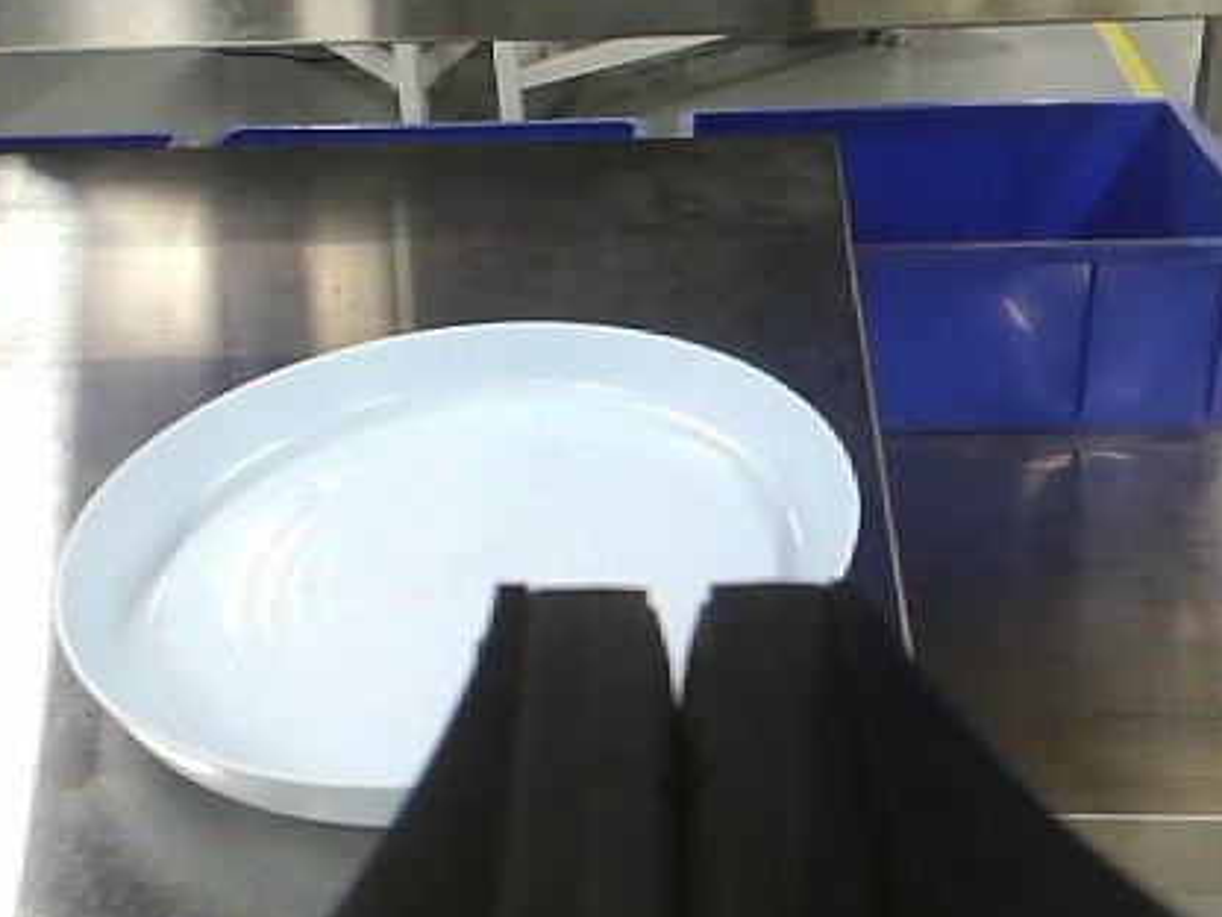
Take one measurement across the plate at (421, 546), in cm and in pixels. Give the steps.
True size ~ 18.1 cm
Edges: (111, 710), (756, 371)
Size in the image = sqrt((756 - 111)**2 + (710 - 371)**2) = 729 px
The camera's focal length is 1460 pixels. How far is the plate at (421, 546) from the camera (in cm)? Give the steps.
Distance = focal length * true size / size in the image = 1460 * 18.1 / 729 = 36.2 cm
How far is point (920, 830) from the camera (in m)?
0.083
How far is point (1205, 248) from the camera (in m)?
1.012
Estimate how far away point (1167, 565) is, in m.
0.991
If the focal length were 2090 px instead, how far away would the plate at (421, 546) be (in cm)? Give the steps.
Distance = focal length * true size / size in the image = 2090 * 18.1 / 729 = 51.9 cm
